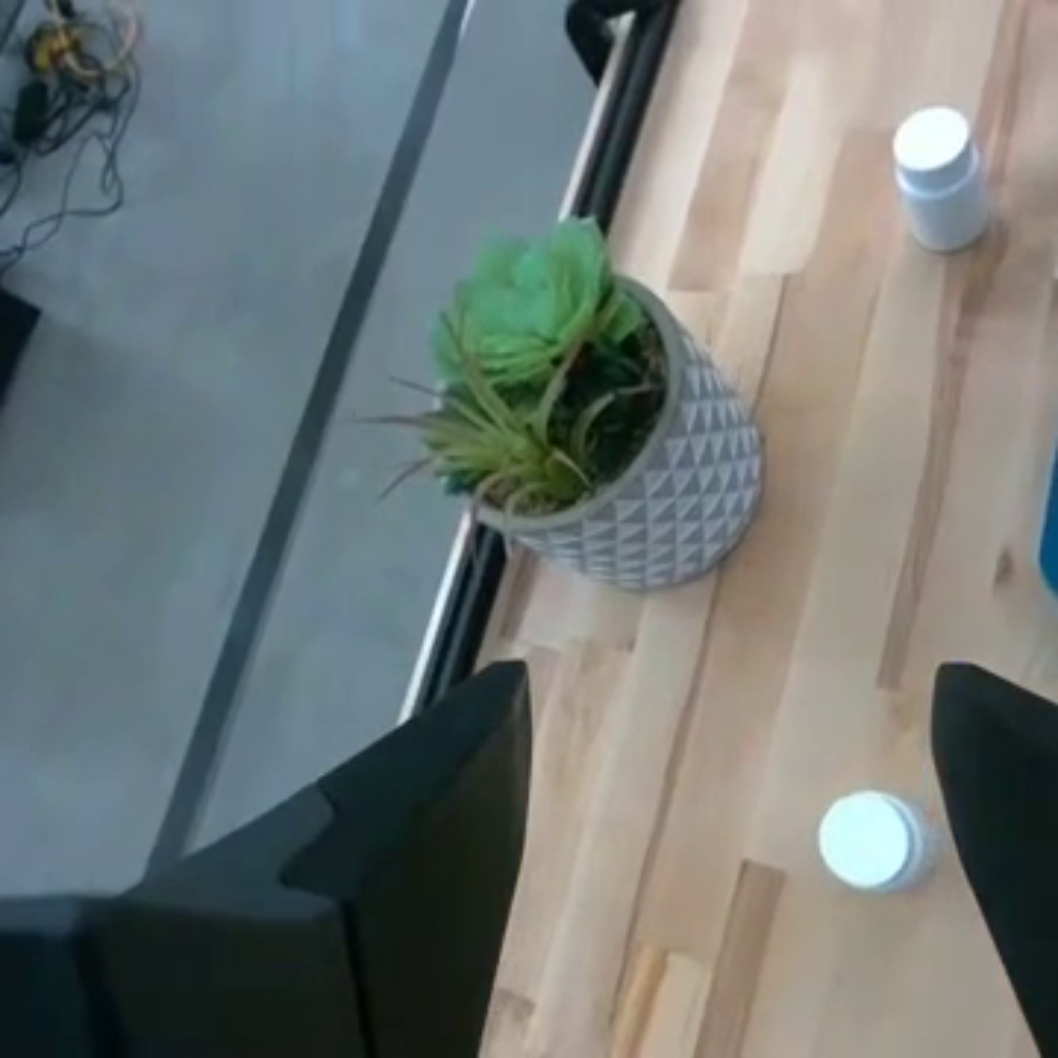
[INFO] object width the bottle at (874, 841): 0.044 meters.
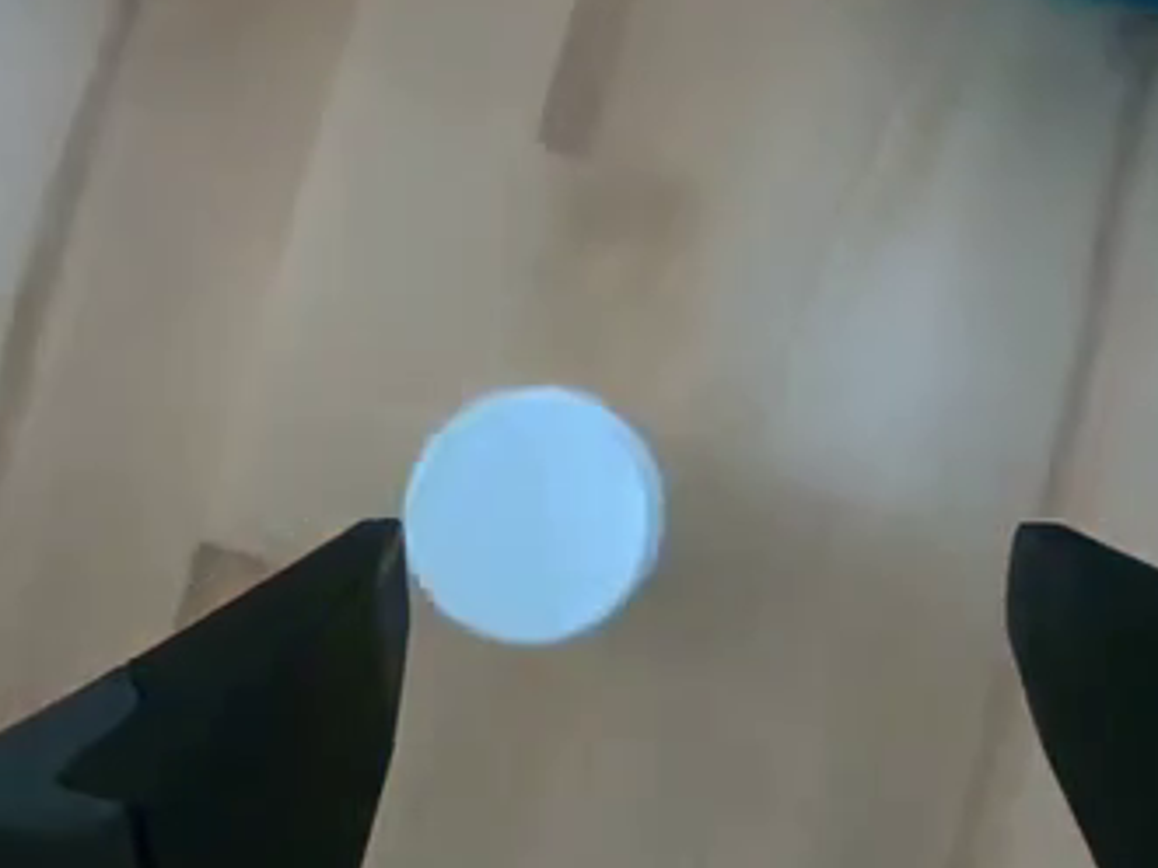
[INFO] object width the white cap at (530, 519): 0.038 meters.
